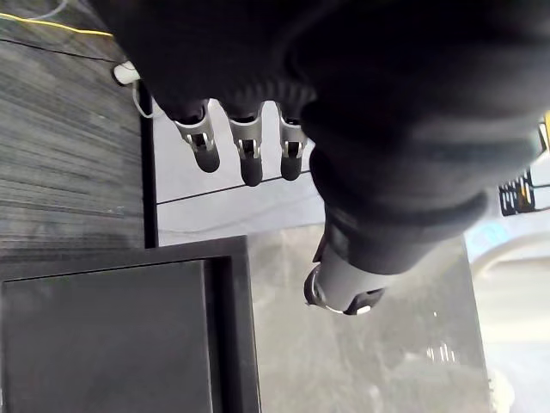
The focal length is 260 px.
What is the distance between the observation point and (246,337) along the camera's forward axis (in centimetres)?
19.0

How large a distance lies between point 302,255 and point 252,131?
3.52 inches

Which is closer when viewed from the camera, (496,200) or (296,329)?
(296,329)

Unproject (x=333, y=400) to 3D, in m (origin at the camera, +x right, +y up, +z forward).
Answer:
(0.034, -0.119, 0.167)

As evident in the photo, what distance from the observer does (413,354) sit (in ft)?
0.508

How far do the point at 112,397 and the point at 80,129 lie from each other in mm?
681

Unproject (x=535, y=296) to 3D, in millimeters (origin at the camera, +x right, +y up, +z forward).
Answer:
(489, -156, 493)

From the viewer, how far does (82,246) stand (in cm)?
62.1

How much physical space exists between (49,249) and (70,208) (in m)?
0.104

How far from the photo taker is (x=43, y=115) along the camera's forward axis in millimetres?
586

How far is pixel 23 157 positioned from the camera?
0.539 meters

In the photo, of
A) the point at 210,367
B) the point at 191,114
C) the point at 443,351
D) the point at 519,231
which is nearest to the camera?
the point at 191,114

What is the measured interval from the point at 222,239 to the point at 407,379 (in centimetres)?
15.3

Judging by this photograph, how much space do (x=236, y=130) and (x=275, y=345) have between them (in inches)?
5.70

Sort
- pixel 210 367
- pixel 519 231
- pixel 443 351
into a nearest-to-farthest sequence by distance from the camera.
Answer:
pixel 443 351
pixel 210 367
pixel 519 231

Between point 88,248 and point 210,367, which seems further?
point 88,248

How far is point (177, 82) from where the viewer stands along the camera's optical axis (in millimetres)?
70

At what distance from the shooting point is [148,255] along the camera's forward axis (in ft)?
0.746

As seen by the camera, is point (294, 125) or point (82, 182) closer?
point (294, 125)

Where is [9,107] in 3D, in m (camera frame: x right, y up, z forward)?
(-0.563, 0.222, 0.525)

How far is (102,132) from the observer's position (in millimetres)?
713

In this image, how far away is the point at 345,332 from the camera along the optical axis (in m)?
0.168

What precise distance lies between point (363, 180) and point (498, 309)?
2.106 ft
